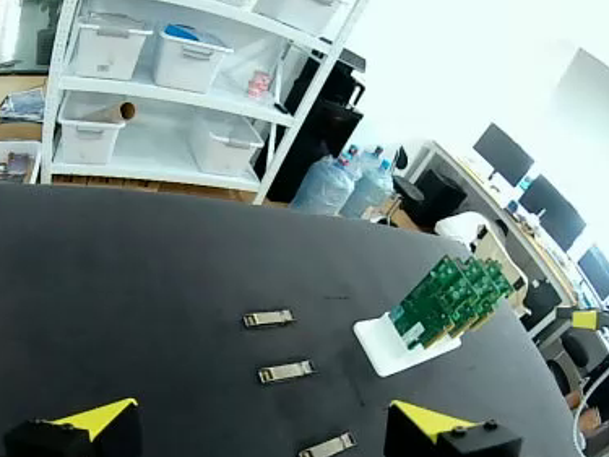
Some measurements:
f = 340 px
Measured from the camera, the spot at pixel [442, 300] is 363 millimeters away.
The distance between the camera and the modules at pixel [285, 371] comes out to 314 millimeters.
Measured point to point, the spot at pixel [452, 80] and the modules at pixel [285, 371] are 2847 millimeters apart.
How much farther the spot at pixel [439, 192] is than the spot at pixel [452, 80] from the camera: 393 millimeters.
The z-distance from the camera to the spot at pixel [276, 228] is 510 millimeters.
